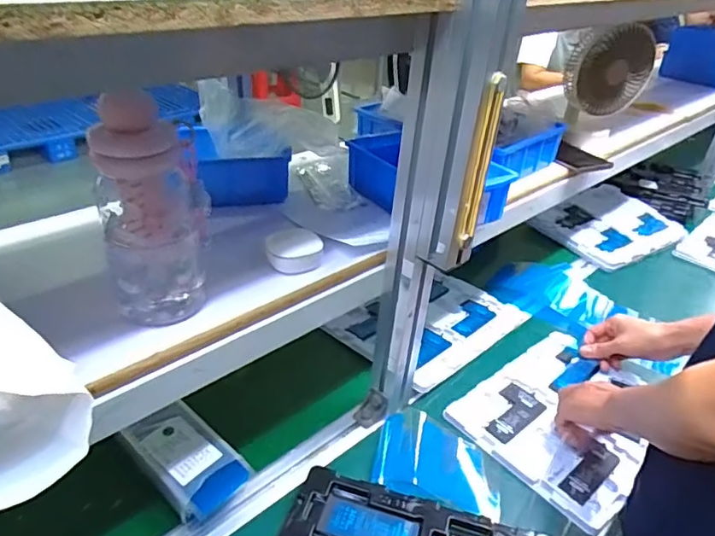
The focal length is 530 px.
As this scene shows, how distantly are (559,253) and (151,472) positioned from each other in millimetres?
925

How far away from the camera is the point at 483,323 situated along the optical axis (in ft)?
2.904

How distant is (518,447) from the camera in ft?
2.191

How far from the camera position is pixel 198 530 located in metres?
0.541

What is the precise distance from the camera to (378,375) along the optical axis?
68.3 cm

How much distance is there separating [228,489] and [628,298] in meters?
0.947

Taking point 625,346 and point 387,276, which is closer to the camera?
point 387,276

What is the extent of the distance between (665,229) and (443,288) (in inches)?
23.39

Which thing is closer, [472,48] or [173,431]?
[472,48]

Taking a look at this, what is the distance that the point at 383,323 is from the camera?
0.649 meters

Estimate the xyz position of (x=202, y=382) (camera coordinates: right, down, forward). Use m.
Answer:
(-0.140, 0.104, 0.480)

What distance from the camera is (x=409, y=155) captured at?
0.526m

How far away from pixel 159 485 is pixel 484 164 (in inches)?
18.04

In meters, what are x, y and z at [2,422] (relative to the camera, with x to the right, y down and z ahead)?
(-0.222, 0.097, 0.331)

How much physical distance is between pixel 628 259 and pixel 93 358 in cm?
103.1

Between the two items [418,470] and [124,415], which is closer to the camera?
[124,415]

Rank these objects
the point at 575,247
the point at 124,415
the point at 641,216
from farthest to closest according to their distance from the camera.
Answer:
the point at 641,216, the point at 575,247, the point at 124,415

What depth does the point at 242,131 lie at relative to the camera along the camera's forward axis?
28.96 inches

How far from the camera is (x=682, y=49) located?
1478 millimetres

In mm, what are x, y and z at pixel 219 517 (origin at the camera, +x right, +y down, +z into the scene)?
(-145, 263, 555)

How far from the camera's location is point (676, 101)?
1536 millimetres

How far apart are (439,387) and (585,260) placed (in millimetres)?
519

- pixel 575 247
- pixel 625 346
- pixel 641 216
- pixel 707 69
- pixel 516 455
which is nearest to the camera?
pixel 516 455
